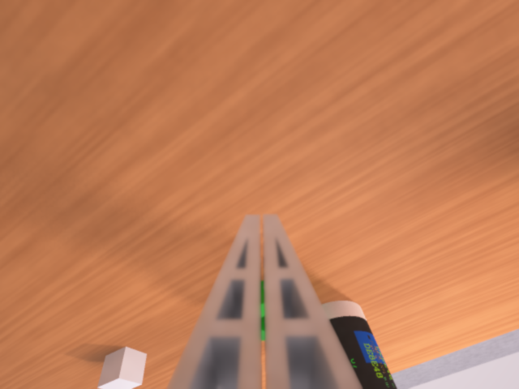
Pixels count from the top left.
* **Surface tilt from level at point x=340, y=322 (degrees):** 90
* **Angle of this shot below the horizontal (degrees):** 50
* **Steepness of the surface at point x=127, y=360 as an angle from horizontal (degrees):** 89
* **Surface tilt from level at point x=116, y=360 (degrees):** 90
